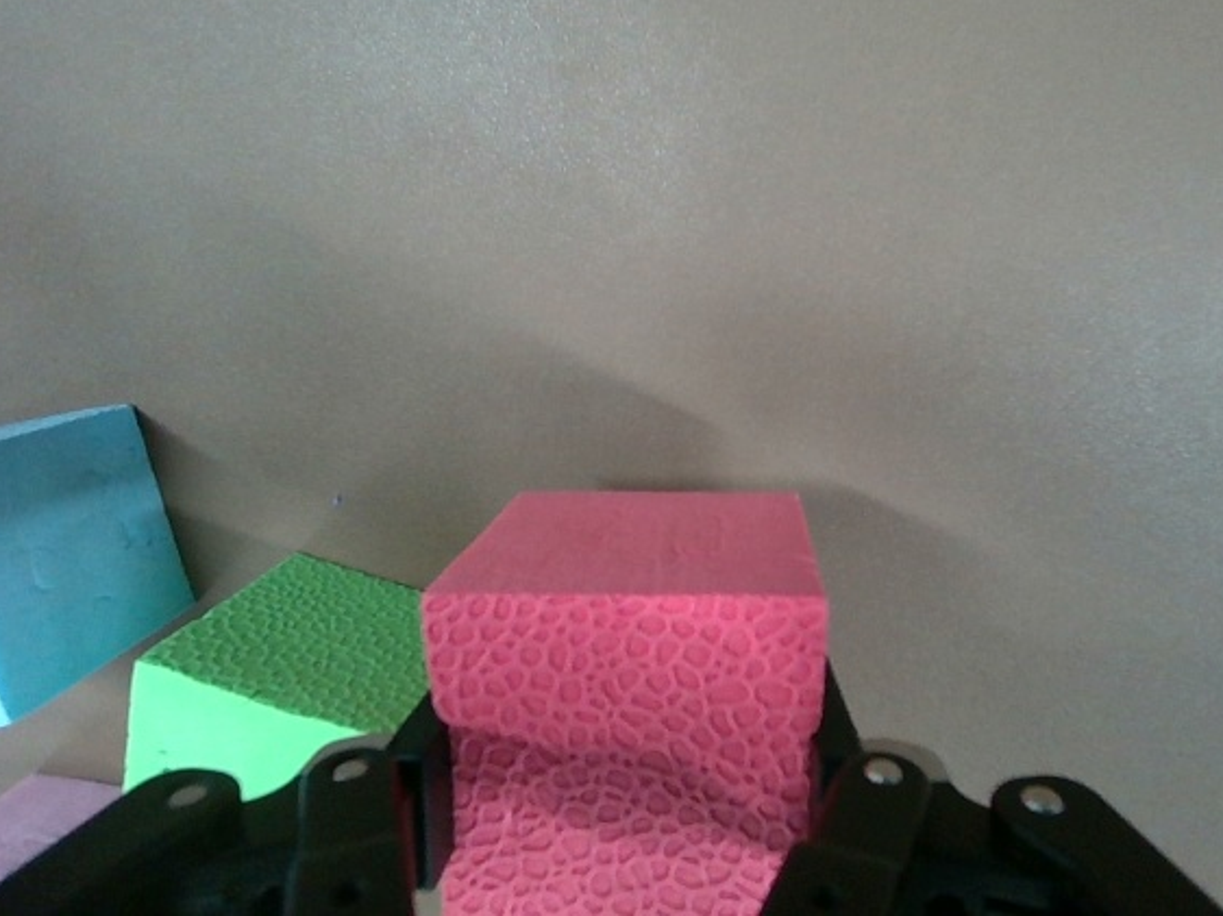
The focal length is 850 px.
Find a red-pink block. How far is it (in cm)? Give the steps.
Location: (625, 642)
Opposite edges: (436, 702), (819, 702)
Size in the image = 819 − 436 = 383 px
Actual size ≈ 5.9 cm
Distance = focal length × actual size ÷ size in the image = 850 × 5.9 ÷ 383 = 13.1 cm
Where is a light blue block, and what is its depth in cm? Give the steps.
Location: (88, 577)
Opposite edges: (91, 410), (91, 671)
Size in the image = 671 − 410 = 261 px
Actual size ≈ 6.4 cm
Distance = focal length × actual size ÷ size in the image = 850 × 6.4 ÷ 261 = 20.8 cm
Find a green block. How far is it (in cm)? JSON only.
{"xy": [301, 664], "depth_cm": 18.8}
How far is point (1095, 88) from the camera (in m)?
0.18
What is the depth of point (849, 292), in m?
0.20
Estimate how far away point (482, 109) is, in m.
0.20
